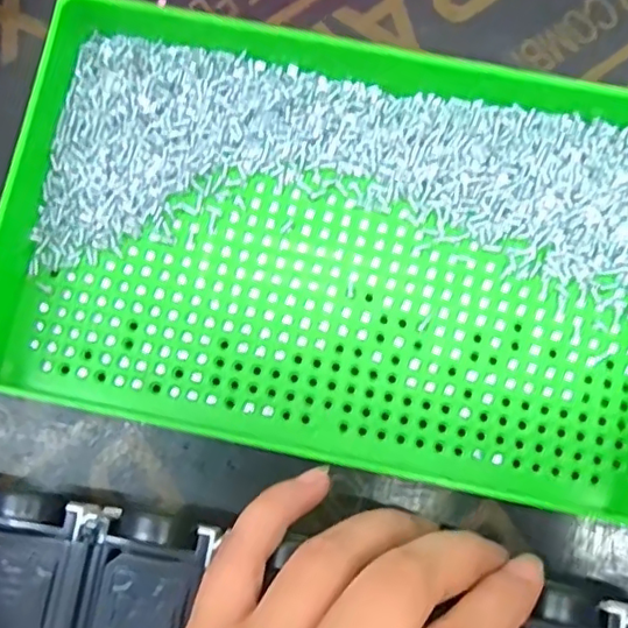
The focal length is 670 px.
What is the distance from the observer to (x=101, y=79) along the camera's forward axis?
0.851 ft

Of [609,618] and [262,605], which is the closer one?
[262,605]

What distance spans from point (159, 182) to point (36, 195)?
45 millimetres

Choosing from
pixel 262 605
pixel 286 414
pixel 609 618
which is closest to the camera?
pixel 262 605

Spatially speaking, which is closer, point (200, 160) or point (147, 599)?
point (147, 599)

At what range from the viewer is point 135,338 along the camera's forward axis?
0.25m

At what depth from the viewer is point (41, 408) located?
0.25 m

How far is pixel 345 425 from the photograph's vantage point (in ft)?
0.80

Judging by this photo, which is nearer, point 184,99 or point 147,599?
point 147,599

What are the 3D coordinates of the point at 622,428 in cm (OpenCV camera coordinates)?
(11.2, 4.2, 24.8)

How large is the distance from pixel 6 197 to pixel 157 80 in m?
0.07

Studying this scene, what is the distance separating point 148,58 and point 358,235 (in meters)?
0.10

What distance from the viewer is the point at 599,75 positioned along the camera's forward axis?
291 mm

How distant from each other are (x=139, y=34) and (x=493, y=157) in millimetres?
142

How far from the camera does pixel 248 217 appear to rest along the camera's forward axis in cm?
26.0

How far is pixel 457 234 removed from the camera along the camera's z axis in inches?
10.18

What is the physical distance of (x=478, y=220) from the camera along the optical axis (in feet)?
0.85

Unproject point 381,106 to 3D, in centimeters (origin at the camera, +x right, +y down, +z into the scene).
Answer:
(2.6, -7.9, 26.4)

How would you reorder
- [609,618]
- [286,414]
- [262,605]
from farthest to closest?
[286,414] > [609,618] > [262,605]

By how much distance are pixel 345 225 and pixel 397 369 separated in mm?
58

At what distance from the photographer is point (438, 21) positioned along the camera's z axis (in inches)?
11.55

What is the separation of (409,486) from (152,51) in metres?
0.19

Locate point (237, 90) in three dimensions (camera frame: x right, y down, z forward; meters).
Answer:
(-0.030, -0.086, 0.263)
